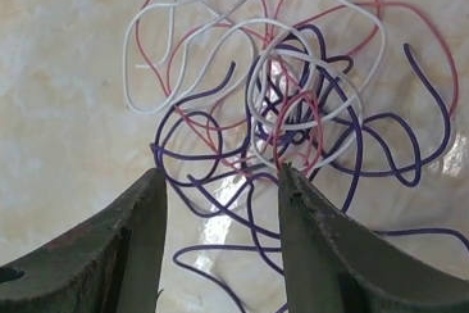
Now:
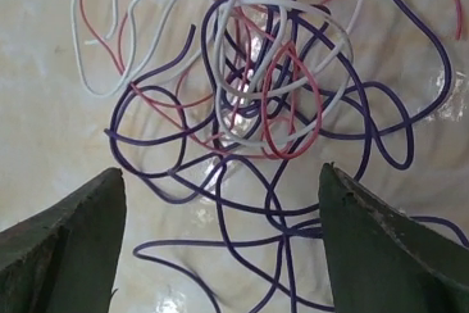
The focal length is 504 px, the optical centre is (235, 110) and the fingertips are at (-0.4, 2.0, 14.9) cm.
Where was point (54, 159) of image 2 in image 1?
[95, 181]
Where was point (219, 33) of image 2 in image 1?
[256, 72]
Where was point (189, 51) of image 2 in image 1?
[228, 83]
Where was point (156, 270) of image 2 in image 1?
[190, 280]
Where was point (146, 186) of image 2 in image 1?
[183, 203]
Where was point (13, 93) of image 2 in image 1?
[60, 121]
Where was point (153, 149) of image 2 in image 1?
[190, 163]
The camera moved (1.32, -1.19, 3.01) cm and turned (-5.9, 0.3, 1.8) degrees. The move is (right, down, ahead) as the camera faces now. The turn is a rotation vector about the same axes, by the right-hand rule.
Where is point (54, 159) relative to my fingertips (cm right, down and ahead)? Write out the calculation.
In image 1: (95, 181)
Lens distortion: small
Without the rotation = (95, 181) rotated by (5.9, -0.3, -1.8) degrees = (95, 133)
Shift in x = 95 - 54 = 41 px
Pixels from centre = 95 - 235 = -140 px
Depth = (focal length * move right - pixels from centre * move ahead) / shift = (504 * 1.32 - (-140) * 3.01) / 41 = (665.28 - (-421.4)) / 41 = 1086.68 / 41 = 26.5 cm
Right of the camera = (x - centre x) * depth / focal length = (54 - 235) * 26.5 / 504 = -9.5 cm
Down from the camera = (y - centre y) * depth / focal length = (159 - 110) * 26.5 / 504 = 2.6 cm
From the fingertips = (right, down, depth) - fingertips = (-9.5, 2.6, 26.5) - (-0.4, 2.0, 14.9) = (-9.1, 0.6, 11.6) cm
Between the fingers? no
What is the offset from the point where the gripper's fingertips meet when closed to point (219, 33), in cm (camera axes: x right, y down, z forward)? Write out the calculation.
In image 1: (256, 72)
Lens distortion: small
Without the rotation = (256, 72) rotated by (5.9, -0.3, -1.8) degrees = (252, 19)
Shift in x = 252 - 219 = 33 px
Pixels from centre = 252 - 235 = 17 px
Depth = (focal length * move right - pixels from centre * move ahead) / shift = (504 * 1.32 - 17 * 3.01) / 33 = (665.28 - 51.17) / 33 = 614.11 / 33 = 18.6 cm
Right of the camera = (x - centre x) * depth / focal length = (219 - 235) * 18.6 / 504 = -0.6 cm
Down from the camera = (y - centre y) * depth / focal length = (33 - 110) * 18.6 / 504 = -2.8 cm
From the fingertips = (right, down, depth) - fingertips = (-0.6, -2.8, 18.6) - (-0.4, 2.0, 14.9) = (-0.2, -4.8, 3.7) cm
Between the fingers? no
